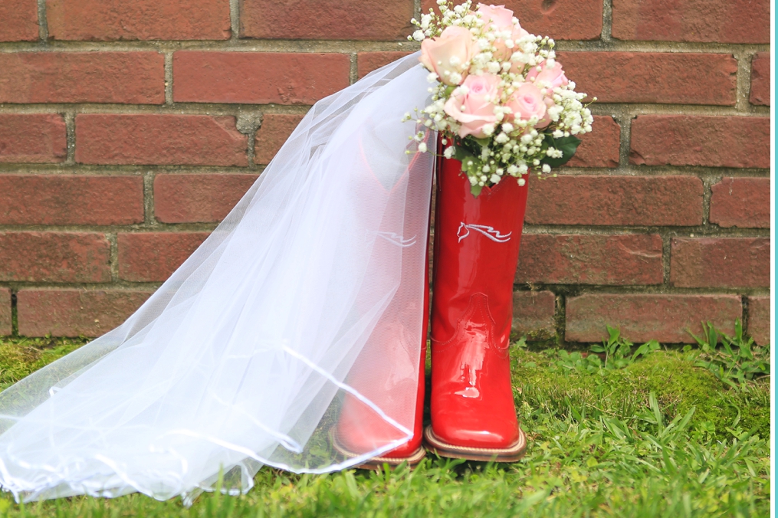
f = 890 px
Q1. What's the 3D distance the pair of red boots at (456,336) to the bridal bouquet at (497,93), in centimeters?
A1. approx 23.8 centimeters

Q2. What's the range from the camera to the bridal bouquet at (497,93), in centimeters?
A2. 77.2 centimeters or so.

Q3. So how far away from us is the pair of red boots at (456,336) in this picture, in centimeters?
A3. Somewhere near 86.2 centimeters.

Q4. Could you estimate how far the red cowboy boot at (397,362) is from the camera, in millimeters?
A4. Roughly 831 millimeters from the viewpoint.

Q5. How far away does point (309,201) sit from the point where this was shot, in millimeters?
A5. 844 millimeters from the camera.

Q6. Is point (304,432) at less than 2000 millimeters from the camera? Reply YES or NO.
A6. YES.

